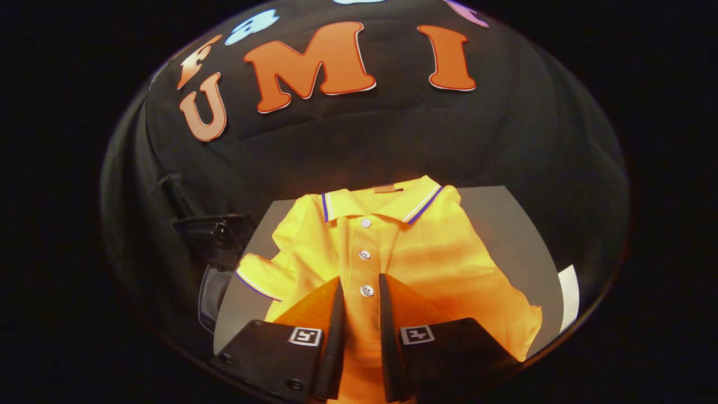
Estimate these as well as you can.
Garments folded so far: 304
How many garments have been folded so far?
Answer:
So far, 304 garments have been folded.
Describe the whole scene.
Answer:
A yellow polo shirt with white buttons lies on a grey surface, surrounded by dark fabric. Large coloured letters, including an orange U, M and I, are arranged above it. Two gripper fingers with black-and-white square markers reach in from the bottom.
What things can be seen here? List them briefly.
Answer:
Yellow polo shirt, grey board, colourful letters, black fabric, gripper fingers
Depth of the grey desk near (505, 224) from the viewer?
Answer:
0.208 metres
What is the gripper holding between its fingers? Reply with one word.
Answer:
Nothing
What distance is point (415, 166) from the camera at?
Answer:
0.614 metres
